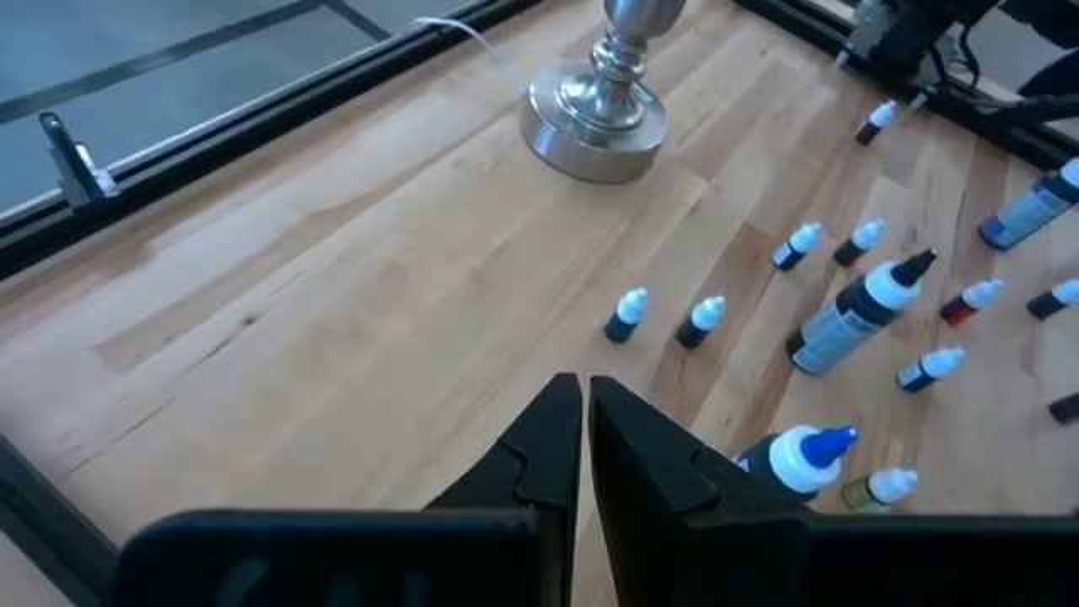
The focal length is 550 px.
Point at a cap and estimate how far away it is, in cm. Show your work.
Location: (826, 445)
Edges: (804, 457), (855, 432)
Apparent size = √((855 - 804)² + (457 - 432)²) = 57 px
Real size ≈ 2.4 cm
Distance from the camera = focal length × real size / apparent size = 550 × 2.4 / 57 = 23.2 cm
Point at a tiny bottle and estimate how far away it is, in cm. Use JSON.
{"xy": [702, 321], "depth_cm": 36.7}
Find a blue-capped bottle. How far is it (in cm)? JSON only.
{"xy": [796, 457], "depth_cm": 24.2}
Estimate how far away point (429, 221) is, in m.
0.405
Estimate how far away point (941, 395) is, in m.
0.421
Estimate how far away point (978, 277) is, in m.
0.519
